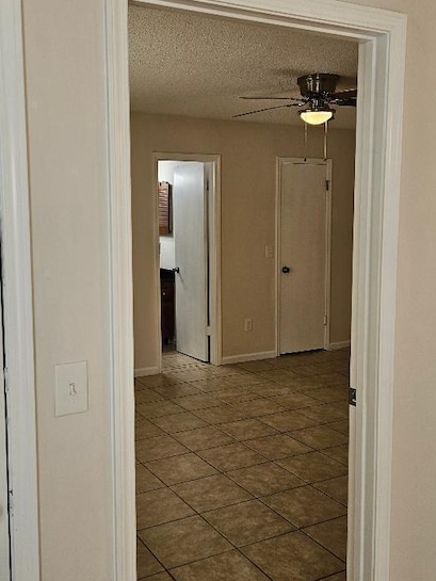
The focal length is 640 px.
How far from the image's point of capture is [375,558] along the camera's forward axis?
209 cm

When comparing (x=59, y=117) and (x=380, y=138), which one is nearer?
(x=59, y=117)

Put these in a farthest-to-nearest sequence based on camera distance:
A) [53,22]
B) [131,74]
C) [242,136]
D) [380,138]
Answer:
[242,136] → [131,74] → [380,138] → [53,22]

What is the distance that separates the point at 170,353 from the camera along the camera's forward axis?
7151 millimetres

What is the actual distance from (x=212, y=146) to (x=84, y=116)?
4874 millimetres

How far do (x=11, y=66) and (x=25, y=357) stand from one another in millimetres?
639

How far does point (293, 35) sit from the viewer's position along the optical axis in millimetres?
3325

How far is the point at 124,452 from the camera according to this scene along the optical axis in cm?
161

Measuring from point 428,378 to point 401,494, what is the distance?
391mm

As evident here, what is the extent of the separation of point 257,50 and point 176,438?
259 cm

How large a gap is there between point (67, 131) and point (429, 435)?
1.54m

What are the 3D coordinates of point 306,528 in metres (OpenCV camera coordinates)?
(0.44, 1.19, 3.22)

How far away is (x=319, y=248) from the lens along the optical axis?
23.2 feet

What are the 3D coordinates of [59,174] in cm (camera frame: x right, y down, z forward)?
(-37, -27, 147)

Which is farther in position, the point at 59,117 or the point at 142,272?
the point at 142,272

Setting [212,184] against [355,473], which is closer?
[355,473]

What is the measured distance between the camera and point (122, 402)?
1.60 meters

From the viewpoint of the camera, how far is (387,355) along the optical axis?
2.02 metres

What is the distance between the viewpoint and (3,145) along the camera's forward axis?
54.3 inches

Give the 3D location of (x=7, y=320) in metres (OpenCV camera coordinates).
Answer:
(-0.47, 0.07, 1.43)

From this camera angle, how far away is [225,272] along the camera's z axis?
6471 millimetres

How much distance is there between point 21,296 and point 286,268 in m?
5.56

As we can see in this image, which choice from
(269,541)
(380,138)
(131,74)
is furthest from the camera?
(131,74)
